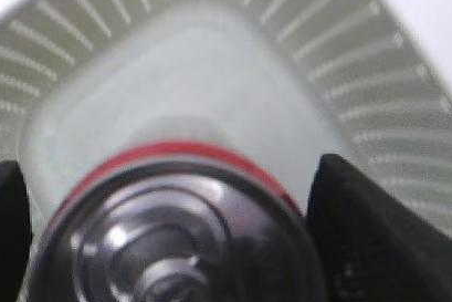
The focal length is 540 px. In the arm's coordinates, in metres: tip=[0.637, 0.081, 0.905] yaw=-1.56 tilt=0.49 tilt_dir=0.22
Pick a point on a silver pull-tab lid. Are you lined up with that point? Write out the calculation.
Silver pull-tab lid: at (180, 282)
Going straight down, the gripper lands at: (170, 204)
Offset right in the image: about 0.004 m
Offset up in the image: about -0.008 m
Image right, in the arm's axes = (cos(yaw), sin(yaw)) = (cos(-1.56), sin(-1.56)) = (0.011, -1.000)
Image up, in the arm's axes = (-sin(yaw), cos(yaw)) = (1.000, 0.011)
Move = offset right * image right + offset up * image up = 0.004 * (0.011, -1.000) + (-0.008) * (1.000, 0.011) = (-0.008, -0.004) m
Goal = tip + move = (0.637, 0.081) + (-0.008, -0.004) = (0.629, 0.077) m
Length of the move = sqrt((-0.008)^2 + (-0.004)^2) = 0.009 m
Lined up (within 0.02 m)? 0.009 < 0.02, so yes
